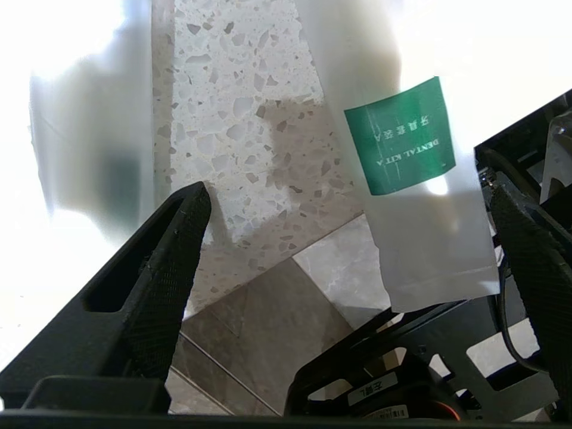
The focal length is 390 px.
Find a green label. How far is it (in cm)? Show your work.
Pixel: (398, 126)
Opposite edges: (358, 154), (448, 122)
Span in the image = √((448 − 358)² + (154 − 122)²) = 96 px
True span ≈ 2.7 cm
Depth = focal length × true span / span in the image = 390 × 2.7 / 96 = 11.0 cm
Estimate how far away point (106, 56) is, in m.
0.10
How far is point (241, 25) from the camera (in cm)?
10.6
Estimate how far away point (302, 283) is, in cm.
119.1
